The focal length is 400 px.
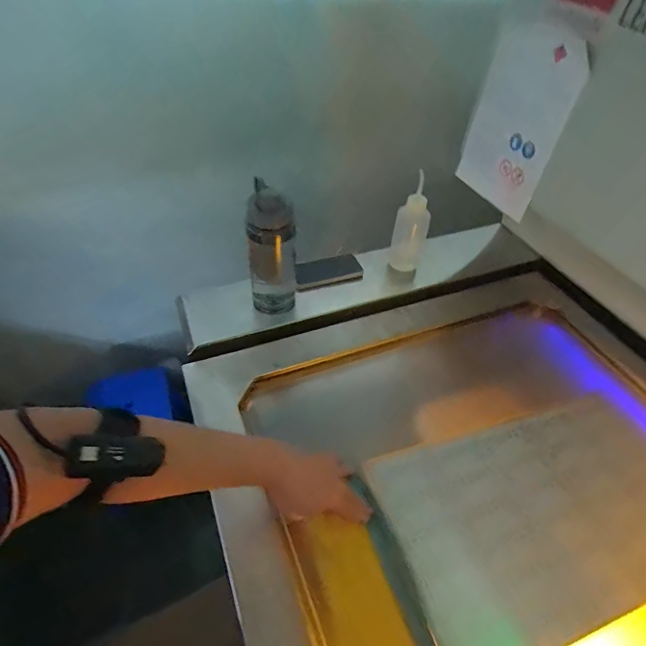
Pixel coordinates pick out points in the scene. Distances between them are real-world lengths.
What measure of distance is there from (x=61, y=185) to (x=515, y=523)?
109.3cm

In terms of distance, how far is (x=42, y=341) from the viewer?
125.2cm

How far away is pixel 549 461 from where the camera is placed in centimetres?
68.4

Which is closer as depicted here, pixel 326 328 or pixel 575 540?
pixel 575 540

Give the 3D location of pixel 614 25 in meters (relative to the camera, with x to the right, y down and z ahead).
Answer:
(0.387, -0.395, 0.530)

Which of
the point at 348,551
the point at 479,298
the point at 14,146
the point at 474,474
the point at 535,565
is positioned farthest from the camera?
the point at 479,298

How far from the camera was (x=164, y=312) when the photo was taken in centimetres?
136.9

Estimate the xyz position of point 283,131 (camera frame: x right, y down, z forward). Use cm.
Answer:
(-8.8, -42.5, 89.9)

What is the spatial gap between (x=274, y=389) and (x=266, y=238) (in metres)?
0.279

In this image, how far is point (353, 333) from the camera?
840 mm

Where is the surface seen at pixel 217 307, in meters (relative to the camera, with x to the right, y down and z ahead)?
(-0.203, -0.030, 0.780)

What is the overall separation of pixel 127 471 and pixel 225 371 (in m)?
0.398

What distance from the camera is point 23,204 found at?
0.902m

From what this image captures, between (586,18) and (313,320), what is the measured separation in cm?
62.2

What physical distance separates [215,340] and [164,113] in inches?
15.28

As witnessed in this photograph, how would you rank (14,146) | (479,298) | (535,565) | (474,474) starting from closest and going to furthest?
(535,565) → (474,474) → (14,146) → (479,298)

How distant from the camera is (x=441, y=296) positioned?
2.877 feet

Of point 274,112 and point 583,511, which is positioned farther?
point 274,112

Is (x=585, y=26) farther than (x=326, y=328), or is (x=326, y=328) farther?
(x=326, y=328)

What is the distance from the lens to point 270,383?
2.462 ft

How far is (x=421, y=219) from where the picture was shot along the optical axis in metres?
0.841

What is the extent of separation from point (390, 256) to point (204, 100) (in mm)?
461

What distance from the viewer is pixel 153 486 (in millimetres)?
422
